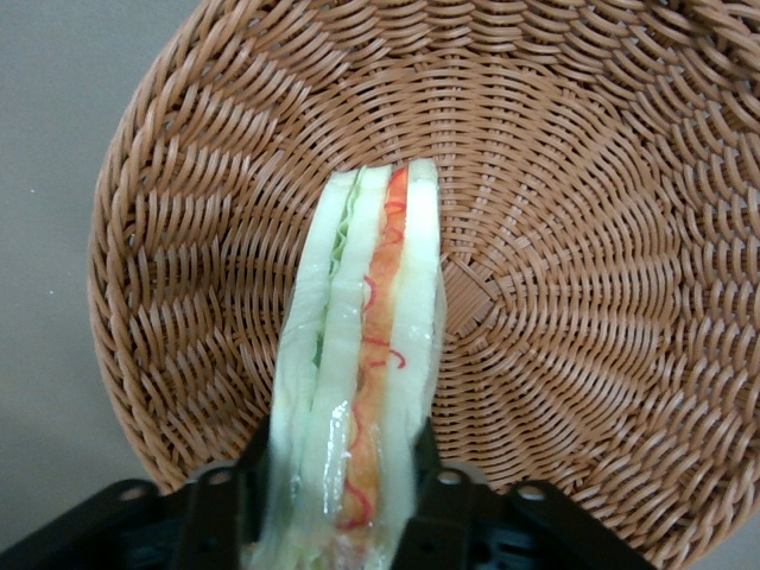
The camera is 9 in above the tabletop.
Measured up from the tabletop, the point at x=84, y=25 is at 0 in.
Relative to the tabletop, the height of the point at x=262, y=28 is 2 in.
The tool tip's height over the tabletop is 3 in.
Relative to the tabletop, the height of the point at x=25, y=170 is 0 in.
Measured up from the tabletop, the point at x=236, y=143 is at 1 in.
